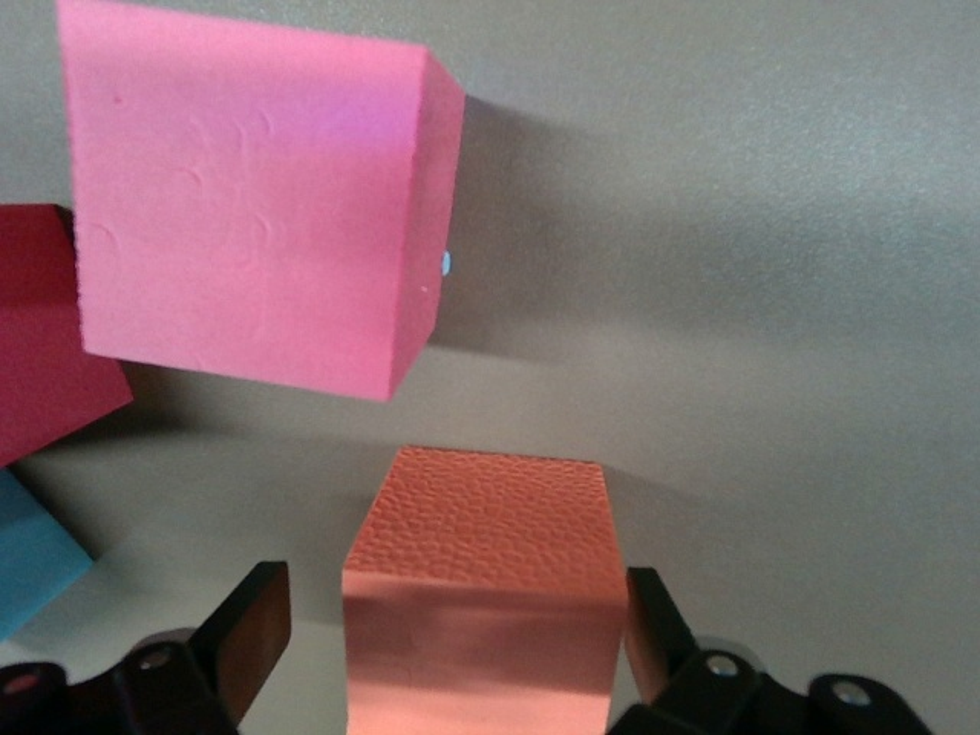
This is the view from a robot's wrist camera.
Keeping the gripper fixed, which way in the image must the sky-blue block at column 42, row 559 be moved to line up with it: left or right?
right

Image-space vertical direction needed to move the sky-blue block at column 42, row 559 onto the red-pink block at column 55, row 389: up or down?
up

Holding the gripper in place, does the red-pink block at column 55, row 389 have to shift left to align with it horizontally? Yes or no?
No

